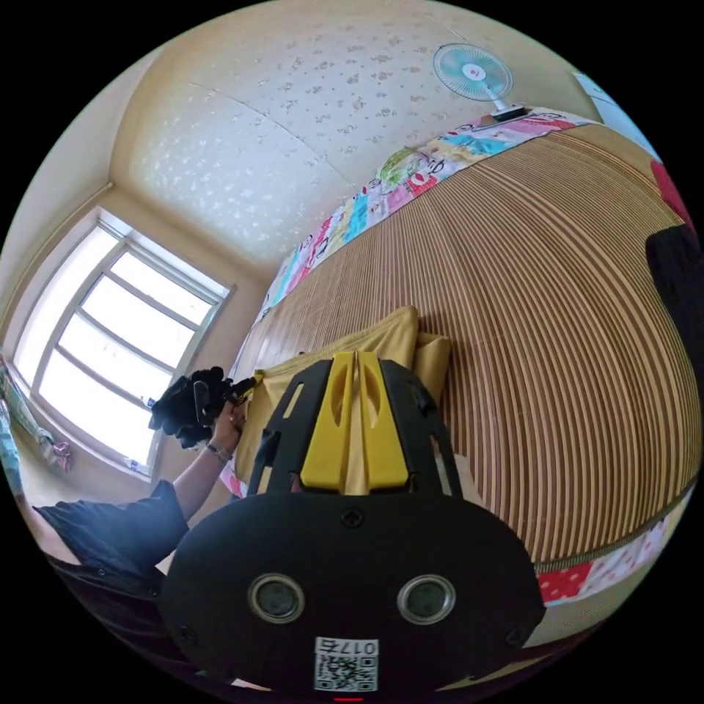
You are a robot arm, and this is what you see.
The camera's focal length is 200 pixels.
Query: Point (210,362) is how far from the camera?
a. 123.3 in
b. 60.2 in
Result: b
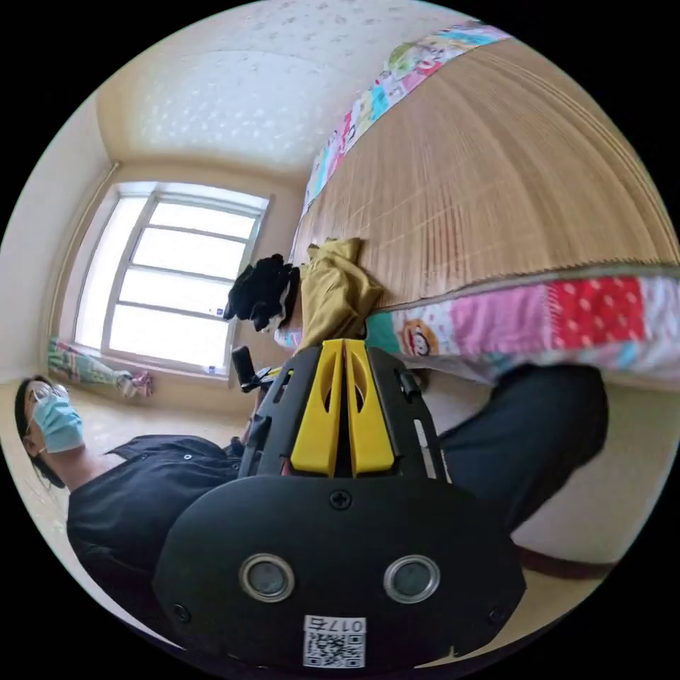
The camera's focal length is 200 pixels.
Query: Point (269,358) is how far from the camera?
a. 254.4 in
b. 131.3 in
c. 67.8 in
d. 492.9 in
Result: c
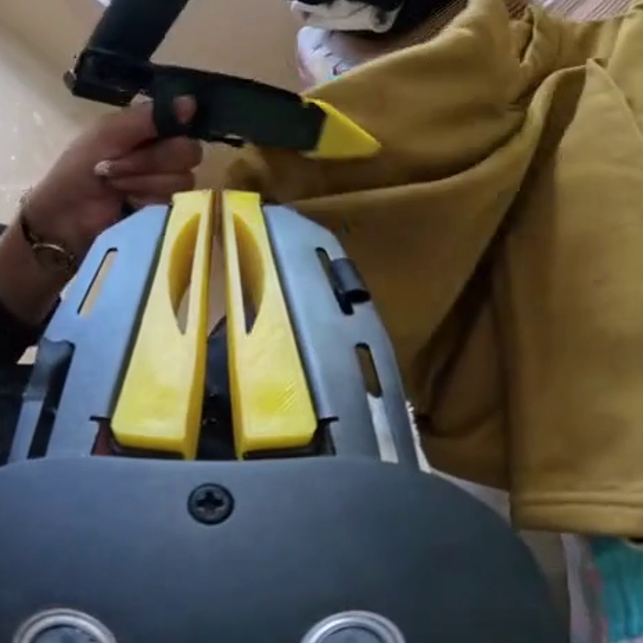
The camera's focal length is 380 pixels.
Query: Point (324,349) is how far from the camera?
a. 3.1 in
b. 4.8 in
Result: a
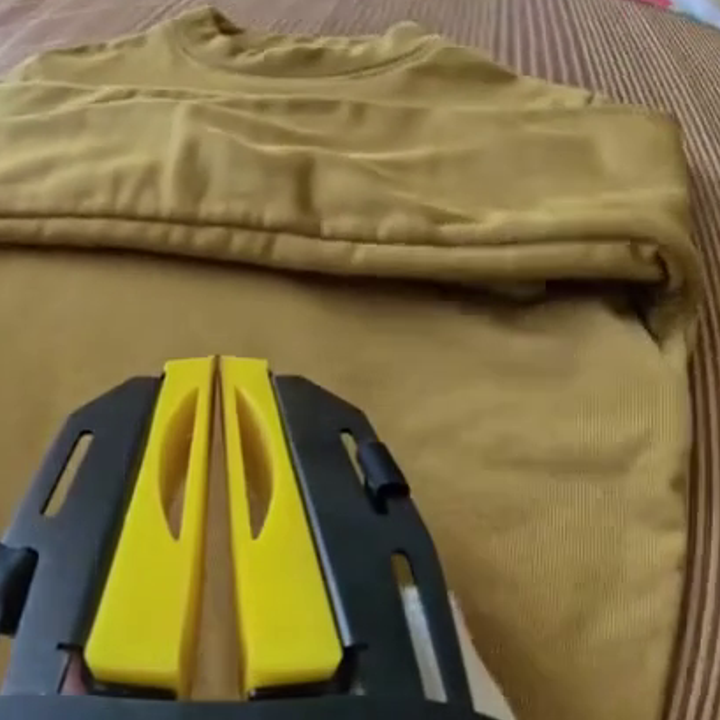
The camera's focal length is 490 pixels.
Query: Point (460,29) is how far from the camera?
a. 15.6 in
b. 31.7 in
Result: a
